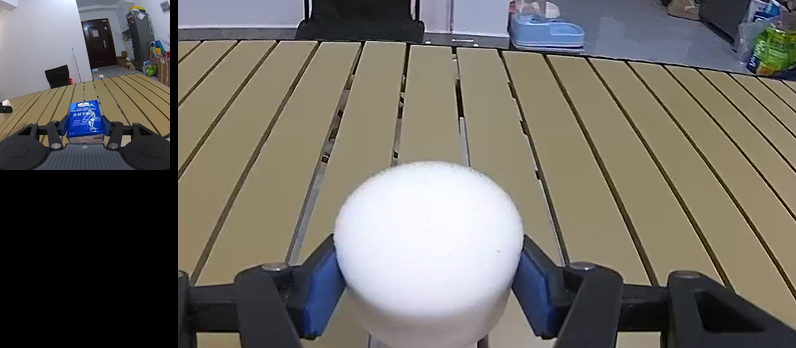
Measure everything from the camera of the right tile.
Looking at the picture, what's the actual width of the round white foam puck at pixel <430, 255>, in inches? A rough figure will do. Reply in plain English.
From the image, the width of the round white foam puck at pixel <430, 255> is estimated at 2in.
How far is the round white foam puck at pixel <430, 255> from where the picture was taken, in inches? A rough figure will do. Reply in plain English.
The round white foam puck at pixel <430, 255> has a depth from the camera of 5in.
